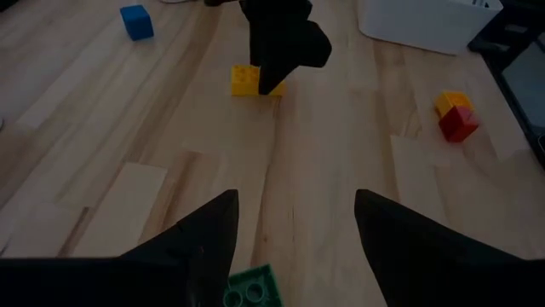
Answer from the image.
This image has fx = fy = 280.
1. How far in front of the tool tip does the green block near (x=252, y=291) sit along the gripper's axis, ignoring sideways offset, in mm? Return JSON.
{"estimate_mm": 53}
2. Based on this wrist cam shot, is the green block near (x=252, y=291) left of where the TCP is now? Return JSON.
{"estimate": true}
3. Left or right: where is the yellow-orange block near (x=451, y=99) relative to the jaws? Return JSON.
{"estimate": "right"}
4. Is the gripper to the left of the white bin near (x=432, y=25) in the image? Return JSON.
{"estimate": true}
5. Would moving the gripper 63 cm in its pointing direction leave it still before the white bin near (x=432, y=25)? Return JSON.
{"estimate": false}
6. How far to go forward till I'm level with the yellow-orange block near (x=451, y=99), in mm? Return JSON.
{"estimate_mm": 261}
